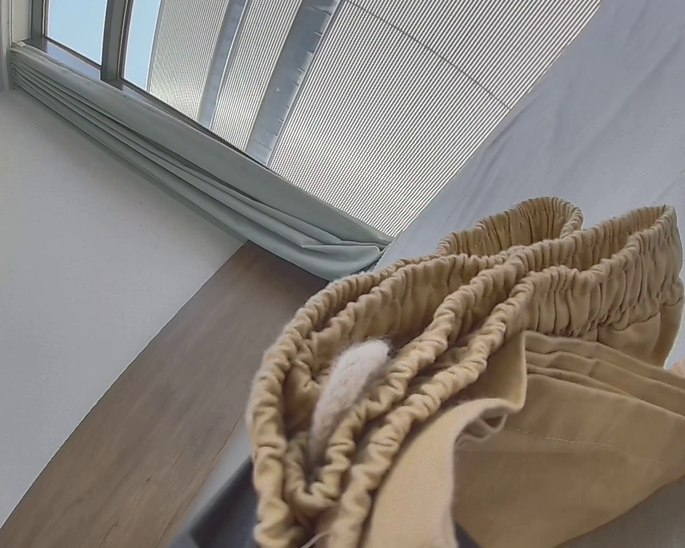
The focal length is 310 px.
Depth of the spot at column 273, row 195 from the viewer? 114 centimetres
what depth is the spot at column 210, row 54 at 100 centimetres
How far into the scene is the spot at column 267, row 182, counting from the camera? 112 centimetres
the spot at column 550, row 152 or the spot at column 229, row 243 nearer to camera the spot at column 550, row 152
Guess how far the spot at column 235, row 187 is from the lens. 114 centimetres
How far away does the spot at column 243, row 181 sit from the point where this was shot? 113 centimetres
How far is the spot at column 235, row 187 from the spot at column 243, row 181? 4 centimetres
